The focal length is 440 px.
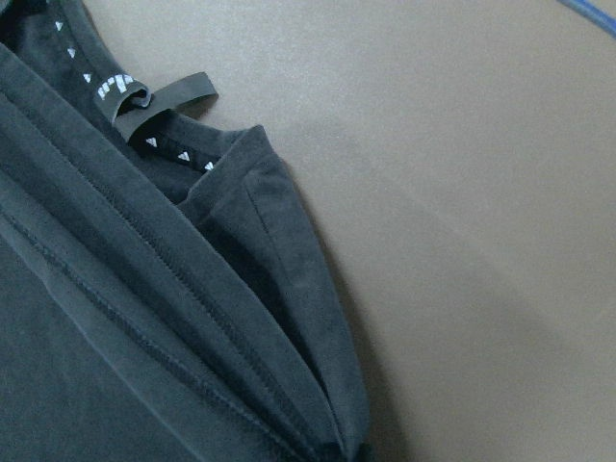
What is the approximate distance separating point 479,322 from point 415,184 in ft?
0.224

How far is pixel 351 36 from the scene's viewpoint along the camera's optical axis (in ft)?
0.731

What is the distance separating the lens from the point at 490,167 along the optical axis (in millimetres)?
201

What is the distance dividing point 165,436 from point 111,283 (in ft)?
0.250

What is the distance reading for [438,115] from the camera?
0.687ft

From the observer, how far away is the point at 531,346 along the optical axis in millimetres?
189

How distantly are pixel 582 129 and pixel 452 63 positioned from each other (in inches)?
2.55

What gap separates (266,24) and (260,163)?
80mm

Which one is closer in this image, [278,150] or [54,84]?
[278,150]

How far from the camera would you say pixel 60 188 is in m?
0.231

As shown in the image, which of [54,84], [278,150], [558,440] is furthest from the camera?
[54,84]

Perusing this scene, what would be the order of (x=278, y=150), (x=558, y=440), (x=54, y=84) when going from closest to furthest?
(x=558, y=440)
(x=278, y=150)
(x=54, y=84)

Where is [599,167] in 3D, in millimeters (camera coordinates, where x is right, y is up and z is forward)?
(125, 27, 192)

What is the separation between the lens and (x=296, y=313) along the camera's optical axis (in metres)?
0.191

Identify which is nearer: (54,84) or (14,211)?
(14,211)

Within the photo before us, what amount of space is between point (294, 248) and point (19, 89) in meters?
0.184

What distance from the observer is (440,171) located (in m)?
0.206

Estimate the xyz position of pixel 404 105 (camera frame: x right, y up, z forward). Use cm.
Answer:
(4.6, 6.0, 21.3)

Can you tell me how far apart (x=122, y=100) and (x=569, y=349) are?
9.54 inches

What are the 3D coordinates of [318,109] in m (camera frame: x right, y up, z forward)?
(0.004, 0.060, 0.222)

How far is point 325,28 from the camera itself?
0.742 feet

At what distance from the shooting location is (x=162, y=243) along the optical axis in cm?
20.9

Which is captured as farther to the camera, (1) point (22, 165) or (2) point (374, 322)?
(1) point (22, 165)
